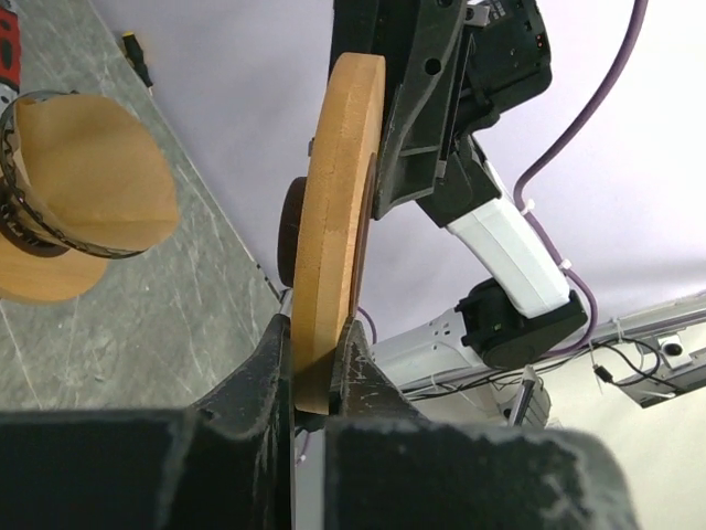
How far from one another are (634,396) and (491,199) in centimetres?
61.9

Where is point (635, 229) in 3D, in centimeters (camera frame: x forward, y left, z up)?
(78.5, -46.2, 5.9)

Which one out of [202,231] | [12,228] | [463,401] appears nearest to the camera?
[12,228]

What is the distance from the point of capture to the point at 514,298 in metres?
0.495

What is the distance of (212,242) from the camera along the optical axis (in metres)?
0.756

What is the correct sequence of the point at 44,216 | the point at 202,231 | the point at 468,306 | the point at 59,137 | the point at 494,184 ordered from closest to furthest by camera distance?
the point at 44,216 → the point at 59,137 → the point at 494,184 → the point at 468,306 → the point at 202,231

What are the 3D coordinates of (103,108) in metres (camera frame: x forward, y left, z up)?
(0.291, 0.156, 0.097)

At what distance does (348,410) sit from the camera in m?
0.077

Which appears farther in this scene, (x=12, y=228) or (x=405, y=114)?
(x=12, y=228)

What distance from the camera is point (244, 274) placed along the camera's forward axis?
32.00 inches

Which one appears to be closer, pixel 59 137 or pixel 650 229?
pixel 59 137

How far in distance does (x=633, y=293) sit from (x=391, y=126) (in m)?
0.797

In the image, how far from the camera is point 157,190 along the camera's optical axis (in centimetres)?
30.8

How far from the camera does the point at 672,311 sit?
0.828 m

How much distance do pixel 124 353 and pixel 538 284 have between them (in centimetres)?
44.7

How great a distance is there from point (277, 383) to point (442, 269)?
32.59 inches

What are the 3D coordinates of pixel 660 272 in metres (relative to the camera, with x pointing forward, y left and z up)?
(0.817, -0.522, -0.012)

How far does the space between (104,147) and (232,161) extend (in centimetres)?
55.5

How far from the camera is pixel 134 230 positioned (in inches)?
11.29

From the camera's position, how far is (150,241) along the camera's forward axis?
0.290m

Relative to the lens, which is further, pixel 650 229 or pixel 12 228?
pixel 650 229

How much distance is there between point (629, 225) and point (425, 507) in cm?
87.9

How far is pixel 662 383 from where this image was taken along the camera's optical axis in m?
0.797
